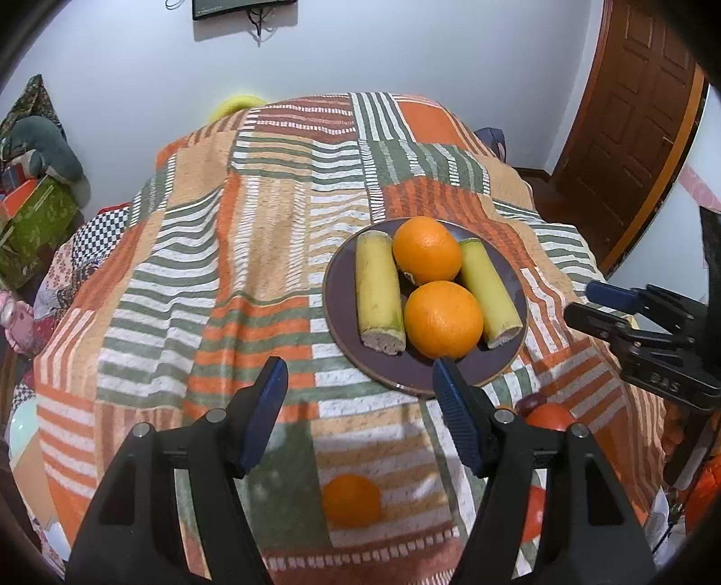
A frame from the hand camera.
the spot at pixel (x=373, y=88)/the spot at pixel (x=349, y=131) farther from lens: the spot at pixel (x=373, y=88)
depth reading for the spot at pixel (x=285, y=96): 931 mm
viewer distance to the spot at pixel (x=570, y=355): 216 mm
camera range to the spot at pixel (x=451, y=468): 159 mm
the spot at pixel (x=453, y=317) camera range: 190 mm
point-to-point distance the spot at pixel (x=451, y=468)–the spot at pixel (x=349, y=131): 490 mm
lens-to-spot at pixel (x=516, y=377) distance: 200 mm
